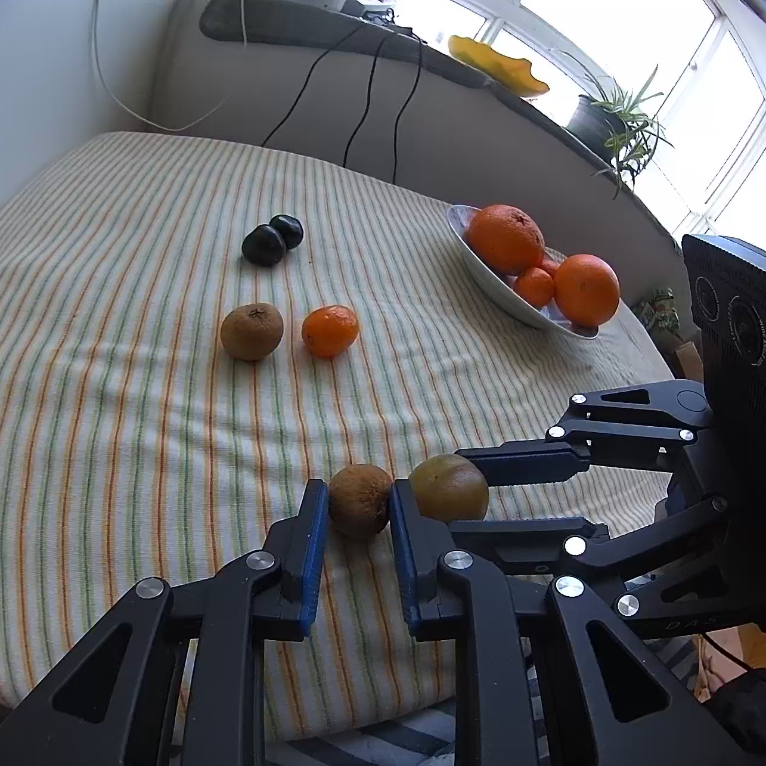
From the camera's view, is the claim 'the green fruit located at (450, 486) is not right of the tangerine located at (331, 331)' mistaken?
Yes
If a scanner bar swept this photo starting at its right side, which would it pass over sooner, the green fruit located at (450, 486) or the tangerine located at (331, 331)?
The green fruit
